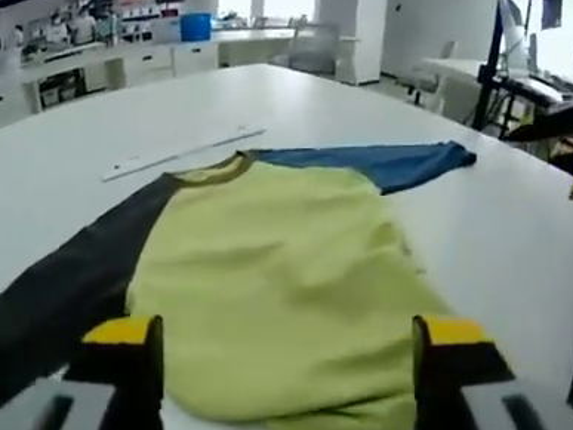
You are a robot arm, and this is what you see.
1. So is the surface at (119, 168) further from the camera than 60 centimetres, would you say? Yes or no?
no
2. what's the real distance the surface at (399, 361) to the surface at (119, 168)
Round it.
approximately 45 centimetres
3. How far does the camera sit from the surface at (399, 361)? Round it.
approximately 19 centimetres
4. Estimate the extra distance from the camera to the surface at (40, 39) compared with the surface at (101, 116). Round it.
approximately 275 centimetres
